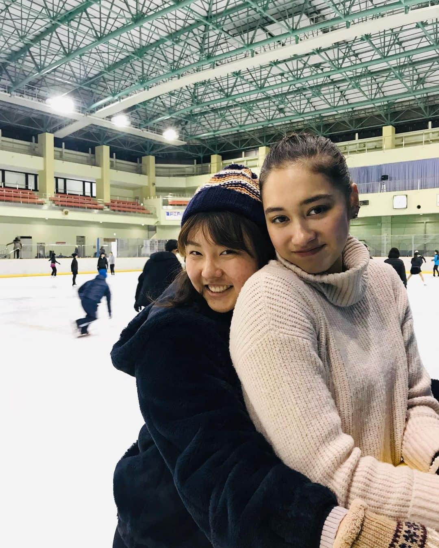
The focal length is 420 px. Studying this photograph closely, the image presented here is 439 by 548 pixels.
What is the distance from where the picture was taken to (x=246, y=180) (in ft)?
3.92

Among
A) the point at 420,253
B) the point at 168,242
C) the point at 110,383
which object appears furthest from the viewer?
the point at 420,253

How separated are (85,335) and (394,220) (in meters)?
23.8

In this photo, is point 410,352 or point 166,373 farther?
point 410,352

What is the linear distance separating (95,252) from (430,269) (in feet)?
56.9

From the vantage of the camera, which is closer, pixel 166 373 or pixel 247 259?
pixel 166 373

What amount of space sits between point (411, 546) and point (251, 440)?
12.3 inches

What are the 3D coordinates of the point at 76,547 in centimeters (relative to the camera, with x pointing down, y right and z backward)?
(118, -61, -181)

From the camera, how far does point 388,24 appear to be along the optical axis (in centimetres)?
1321

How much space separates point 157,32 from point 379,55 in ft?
33.3

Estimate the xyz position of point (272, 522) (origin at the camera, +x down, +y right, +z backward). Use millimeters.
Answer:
(442, 94, -749)

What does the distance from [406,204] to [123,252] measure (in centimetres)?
1662

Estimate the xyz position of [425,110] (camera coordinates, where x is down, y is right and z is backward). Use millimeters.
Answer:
(-10022, 12652, -25859)

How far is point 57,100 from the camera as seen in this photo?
20.1 metres

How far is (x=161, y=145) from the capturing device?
33.8m

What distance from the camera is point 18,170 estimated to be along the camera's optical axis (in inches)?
1037

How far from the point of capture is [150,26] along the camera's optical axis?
659 inches

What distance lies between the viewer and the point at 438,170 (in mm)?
24156

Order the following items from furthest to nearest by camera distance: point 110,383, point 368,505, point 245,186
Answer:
point 110,383 → point 245,186 → point 368,505

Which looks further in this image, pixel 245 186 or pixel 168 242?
pixel 168 242

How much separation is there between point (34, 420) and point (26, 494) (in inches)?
41.6

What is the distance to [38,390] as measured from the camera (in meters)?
3.87

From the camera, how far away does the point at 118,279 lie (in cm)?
1775
